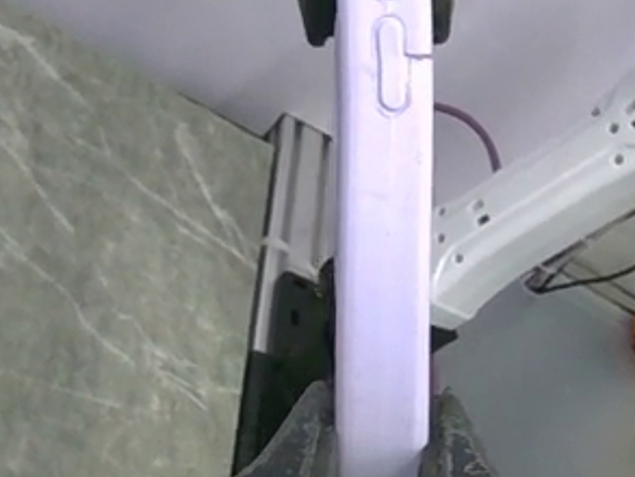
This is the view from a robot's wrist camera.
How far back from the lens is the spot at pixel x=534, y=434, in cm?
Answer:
80.7 cm
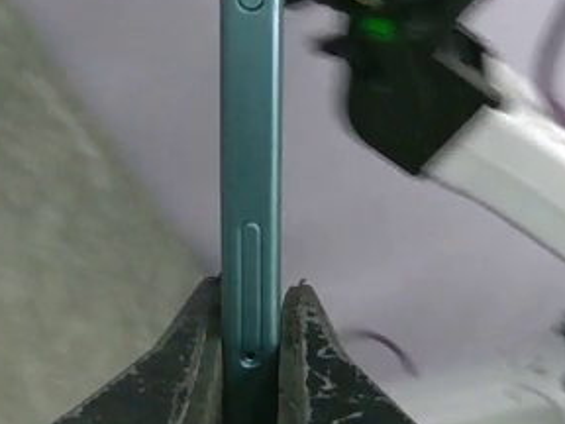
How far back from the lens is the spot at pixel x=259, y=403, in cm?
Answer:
9.1 cm
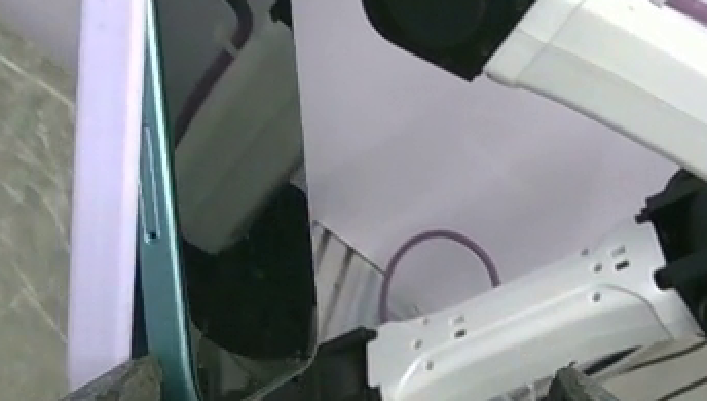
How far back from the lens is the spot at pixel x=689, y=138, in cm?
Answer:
39.3 cm
